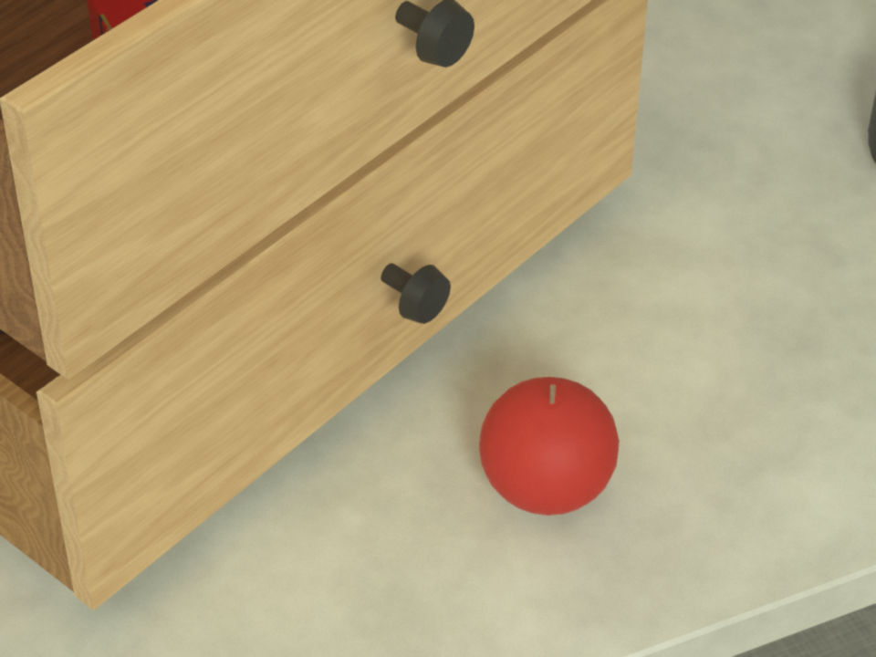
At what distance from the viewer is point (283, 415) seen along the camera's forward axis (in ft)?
3.169

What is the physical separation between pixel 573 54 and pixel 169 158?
0.938ft

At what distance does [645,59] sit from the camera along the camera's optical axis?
4.025 ft

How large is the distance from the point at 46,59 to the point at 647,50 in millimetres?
416

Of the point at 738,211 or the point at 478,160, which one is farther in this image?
the point at 738,211

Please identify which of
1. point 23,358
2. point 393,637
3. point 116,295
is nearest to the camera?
point 116,295

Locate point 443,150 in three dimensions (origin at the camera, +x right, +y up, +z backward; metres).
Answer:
(0.003, 0.081, -0.962)

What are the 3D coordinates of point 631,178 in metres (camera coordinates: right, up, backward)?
(0.105, 0.082, -1.153)

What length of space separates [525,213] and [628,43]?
99 mm

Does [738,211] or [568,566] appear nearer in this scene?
[568,566]

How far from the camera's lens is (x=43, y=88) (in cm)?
72.2

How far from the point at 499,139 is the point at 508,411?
133mm

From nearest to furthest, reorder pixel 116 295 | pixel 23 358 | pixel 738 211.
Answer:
pixel 116 295, pixel 23 358, pixel 738 211

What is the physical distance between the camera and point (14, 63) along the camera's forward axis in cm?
94.2

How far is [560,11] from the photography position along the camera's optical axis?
962 mm

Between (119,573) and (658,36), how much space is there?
502 millimetres

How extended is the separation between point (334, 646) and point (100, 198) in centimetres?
26.0

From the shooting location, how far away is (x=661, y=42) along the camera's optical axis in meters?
1.239

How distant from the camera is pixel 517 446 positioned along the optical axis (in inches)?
37.36

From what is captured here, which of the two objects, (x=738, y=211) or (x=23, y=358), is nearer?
(x=23, y=358)

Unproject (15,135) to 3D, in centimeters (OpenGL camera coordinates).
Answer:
(-14.5, 6.6, -72.7)

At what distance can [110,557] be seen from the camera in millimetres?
911

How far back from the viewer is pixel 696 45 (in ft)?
4.058
